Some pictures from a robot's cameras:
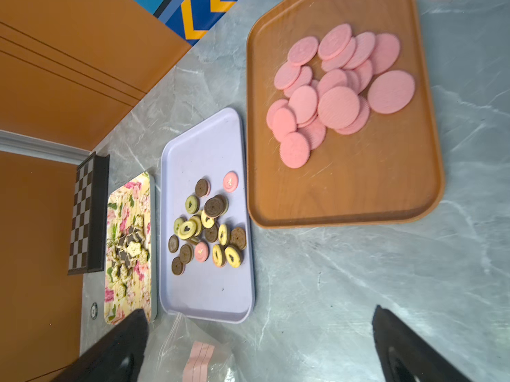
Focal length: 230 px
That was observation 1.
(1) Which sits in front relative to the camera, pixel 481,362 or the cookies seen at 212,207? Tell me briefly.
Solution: Closer: pixel 481,362
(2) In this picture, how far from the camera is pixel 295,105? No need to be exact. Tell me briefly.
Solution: 30 centimetres, roughly.
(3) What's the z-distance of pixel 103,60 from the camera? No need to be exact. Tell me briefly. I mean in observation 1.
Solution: Around 54 centimetres.
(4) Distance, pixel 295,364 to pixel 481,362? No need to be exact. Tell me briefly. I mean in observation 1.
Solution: Approximately 17 centimetres.
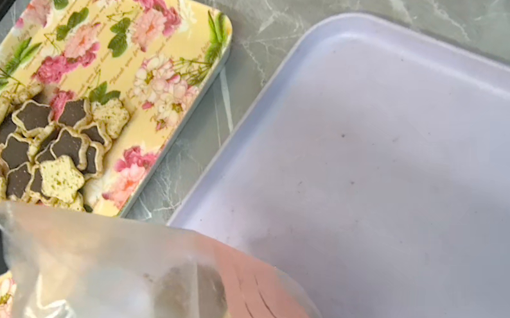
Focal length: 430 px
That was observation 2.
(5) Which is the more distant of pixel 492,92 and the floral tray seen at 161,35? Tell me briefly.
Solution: The floral tray seen at 161,35 is the more distant one.
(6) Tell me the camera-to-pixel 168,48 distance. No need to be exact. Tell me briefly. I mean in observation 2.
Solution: Somewhere near 35 centimetres.
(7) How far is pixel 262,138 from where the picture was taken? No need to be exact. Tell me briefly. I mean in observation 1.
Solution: Depth: 34 centimetres.
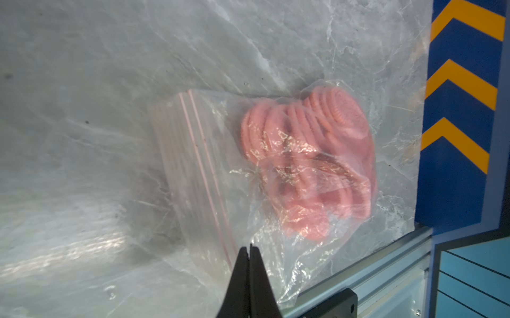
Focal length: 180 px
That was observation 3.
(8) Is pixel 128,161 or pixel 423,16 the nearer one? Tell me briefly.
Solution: Pixel 128,161, I think.
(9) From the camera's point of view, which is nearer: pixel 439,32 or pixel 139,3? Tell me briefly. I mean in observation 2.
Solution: Pixel 439,32 is in front.
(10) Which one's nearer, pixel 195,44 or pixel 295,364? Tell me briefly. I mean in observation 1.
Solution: Pixel 295,364 is closer.
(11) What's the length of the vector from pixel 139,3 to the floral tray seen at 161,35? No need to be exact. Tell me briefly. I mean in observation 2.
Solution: Straight line: 4 centimetres.
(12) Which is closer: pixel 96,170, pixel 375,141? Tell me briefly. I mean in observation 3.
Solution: Pixel 96,170 is the nearer one.
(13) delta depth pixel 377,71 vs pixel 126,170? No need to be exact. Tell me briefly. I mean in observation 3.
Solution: Depth difference is 9 centimetres.
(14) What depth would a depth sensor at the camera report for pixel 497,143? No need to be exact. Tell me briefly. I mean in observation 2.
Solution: Depth: 24 centimetres.
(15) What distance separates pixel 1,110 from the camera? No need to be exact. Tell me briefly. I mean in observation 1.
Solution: Roughly 63 centimetres.
